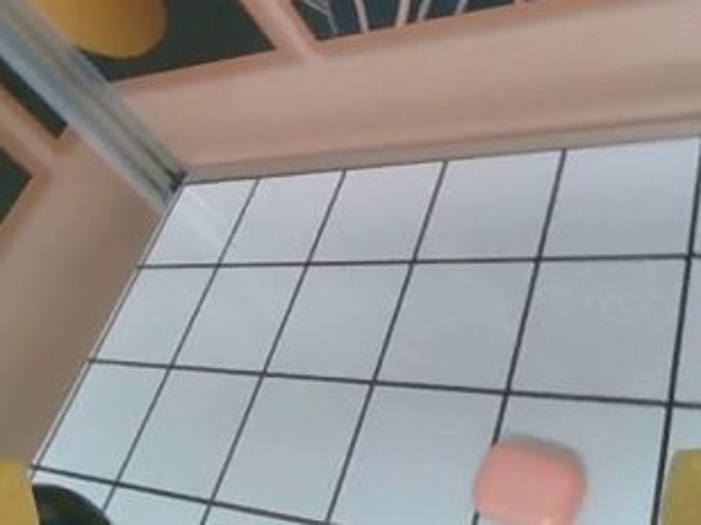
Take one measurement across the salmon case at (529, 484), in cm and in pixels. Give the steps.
Actual size: about 5.9 cm
Edges: (481, 466), (583, 505)
Size in pixels = sqrt((583 - 481)^2 + (505 - 466)^2) = 109 px
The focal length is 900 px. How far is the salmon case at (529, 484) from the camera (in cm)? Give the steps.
Depth = focal length * actual size / size in pixels = 900 * 5.9 / 109 = 48.7 cm
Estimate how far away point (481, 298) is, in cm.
61.8
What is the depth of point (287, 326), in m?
0.696
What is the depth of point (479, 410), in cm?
56.1
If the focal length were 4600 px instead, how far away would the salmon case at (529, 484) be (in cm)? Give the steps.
Depth = focal length * actual size / size in pixels = 4600 * 5.9 / 109 = 249.0 cm
